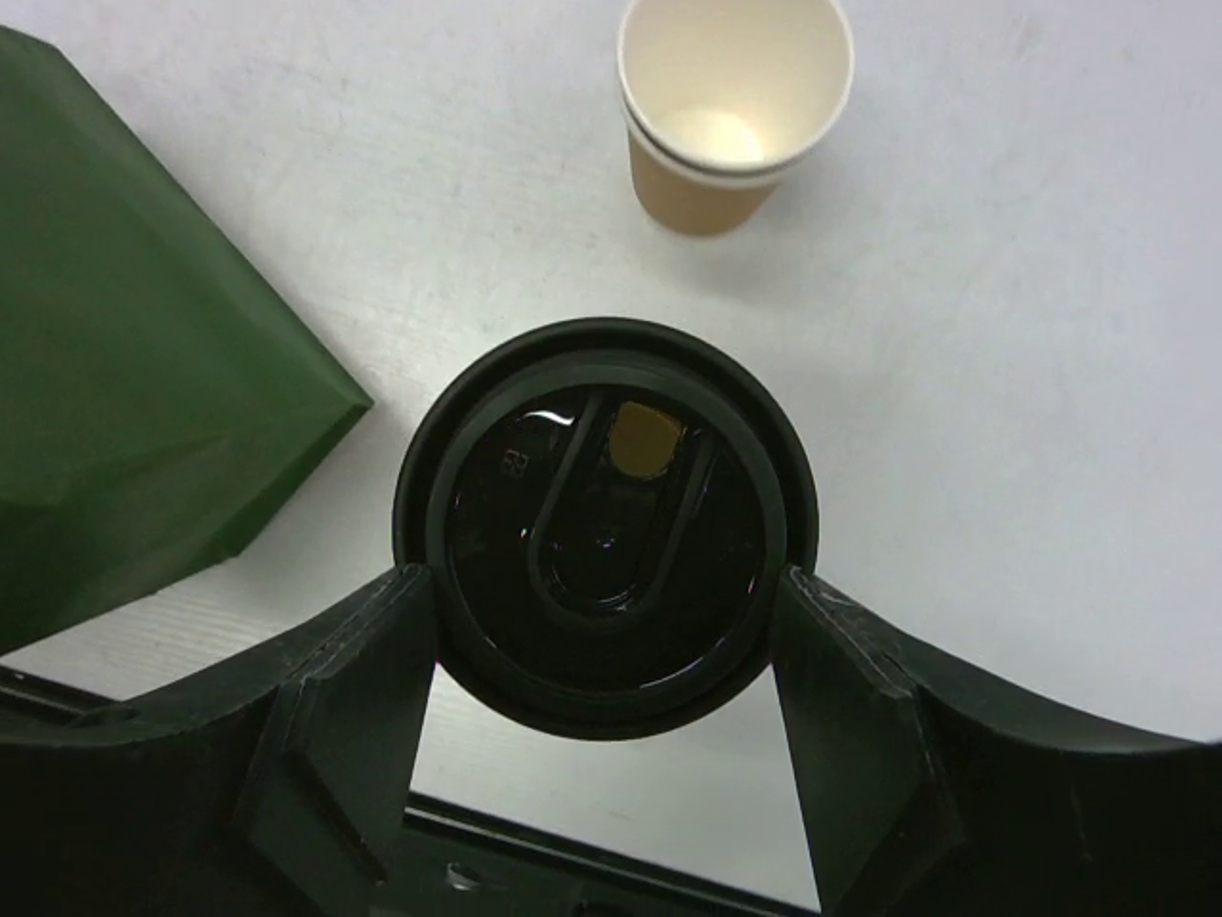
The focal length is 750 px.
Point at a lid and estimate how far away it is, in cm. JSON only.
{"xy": [600, 514], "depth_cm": 15.0}
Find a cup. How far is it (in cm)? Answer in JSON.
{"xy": [732, 85], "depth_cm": 32.7}
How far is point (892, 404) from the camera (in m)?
0.368
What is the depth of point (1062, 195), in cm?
38.4
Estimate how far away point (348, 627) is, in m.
0.105
